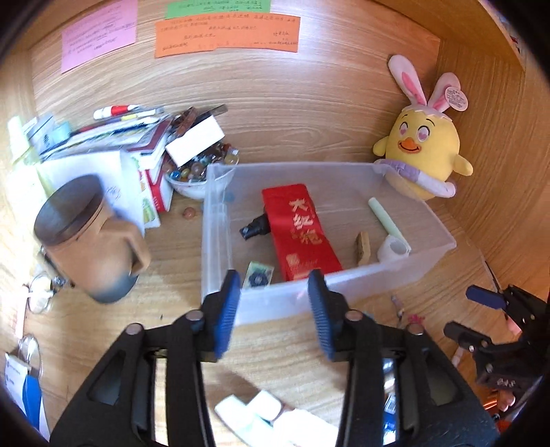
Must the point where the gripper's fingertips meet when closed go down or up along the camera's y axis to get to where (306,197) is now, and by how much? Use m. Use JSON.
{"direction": "up", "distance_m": 0.063}

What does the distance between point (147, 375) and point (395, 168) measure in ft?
1.22

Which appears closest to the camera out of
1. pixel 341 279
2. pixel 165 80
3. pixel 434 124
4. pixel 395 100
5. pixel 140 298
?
pixel 341 279

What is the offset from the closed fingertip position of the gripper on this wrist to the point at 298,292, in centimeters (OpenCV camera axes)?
(1.6, 1.3, 0.6)

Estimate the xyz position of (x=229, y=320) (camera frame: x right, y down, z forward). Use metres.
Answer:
(-0.020, 0.043, 0.083)

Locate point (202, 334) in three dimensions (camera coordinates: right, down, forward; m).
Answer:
(-0.027, 0.042, 0.069)

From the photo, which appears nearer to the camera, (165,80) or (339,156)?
(165,80)

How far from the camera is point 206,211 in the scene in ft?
0.56

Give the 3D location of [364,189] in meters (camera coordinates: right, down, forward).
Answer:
(0.137, -0.049, 0.299)

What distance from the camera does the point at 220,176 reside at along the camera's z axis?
23.9 cm

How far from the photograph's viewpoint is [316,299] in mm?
93

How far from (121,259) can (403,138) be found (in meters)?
0.44

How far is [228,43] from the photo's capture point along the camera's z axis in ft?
0.69

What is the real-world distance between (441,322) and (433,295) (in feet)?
0.13

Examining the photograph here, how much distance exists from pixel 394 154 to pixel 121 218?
42.0 centimetres

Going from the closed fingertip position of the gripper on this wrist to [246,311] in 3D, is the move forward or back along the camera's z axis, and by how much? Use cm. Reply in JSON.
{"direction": "forward", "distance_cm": 1.9}

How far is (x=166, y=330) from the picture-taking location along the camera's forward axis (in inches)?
2.75

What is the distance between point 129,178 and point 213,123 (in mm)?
120

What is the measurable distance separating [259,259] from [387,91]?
1.254 ft

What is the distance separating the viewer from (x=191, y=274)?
214 mm

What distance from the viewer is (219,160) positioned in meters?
0.27

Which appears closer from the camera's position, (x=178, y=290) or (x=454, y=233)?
(x=178, y=290)

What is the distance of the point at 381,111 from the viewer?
336 mm

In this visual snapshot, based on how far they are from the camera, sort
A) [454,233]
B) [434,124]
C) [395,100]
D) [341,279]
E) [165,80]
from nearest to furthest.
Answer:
[341,279] < [165,80] < [434,124] < [454,233] < [395,100]

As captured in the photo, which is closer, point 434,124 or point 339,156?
point 434,124

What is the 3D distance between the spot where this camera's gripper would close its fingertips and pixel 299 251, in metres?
0.07

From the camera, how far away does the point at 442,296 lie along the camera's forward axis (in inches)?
7.93
